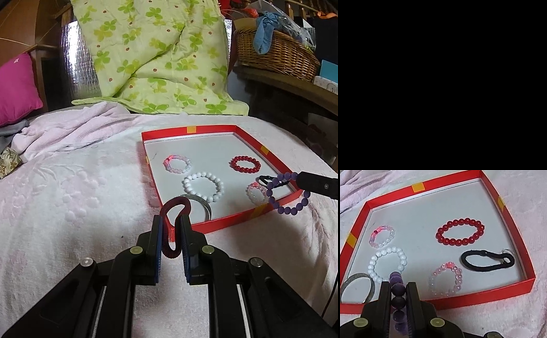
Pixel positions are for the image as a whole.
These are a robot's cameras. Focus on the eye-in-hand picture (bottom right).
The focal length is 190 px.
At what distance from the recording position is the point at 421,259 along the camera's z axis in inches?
10.23

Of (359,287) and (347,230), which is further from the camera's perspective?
(347,230)

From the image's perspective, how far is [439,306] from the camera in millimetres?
196

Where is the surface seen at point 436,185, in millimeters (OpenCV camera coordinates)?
(-10, -142, 367)

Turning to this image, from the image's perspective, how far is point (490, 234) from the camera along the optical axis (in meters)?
0.260

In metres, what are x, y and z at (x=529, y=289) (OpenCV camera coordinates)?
(0.098, 0.040, 0.188)

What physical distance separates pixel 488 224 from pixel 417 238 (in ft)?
0.375

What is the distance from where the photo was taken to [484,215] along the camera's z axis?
0.291 m

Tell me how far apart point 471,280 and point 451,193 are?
0.202 m

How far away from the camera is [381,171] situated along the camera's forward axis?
573 millimetres

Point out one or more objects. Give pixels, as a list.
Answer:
- black hair tie (487, 261)
- purple bead bracelet (397, 291)
- metal bangle (357, 287)

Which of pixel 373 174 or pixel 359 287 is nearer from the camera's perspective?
pixel 359 287

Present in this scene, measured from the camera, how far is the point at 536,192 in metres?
0.308

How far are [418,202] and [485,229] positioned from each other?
0.526 feet

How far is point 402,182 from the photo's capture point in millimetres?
484

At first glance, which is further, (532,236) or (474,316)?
(532,236)

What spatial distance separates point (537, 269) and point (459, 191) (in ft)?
0.714

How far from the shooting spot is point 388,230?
1.061ft
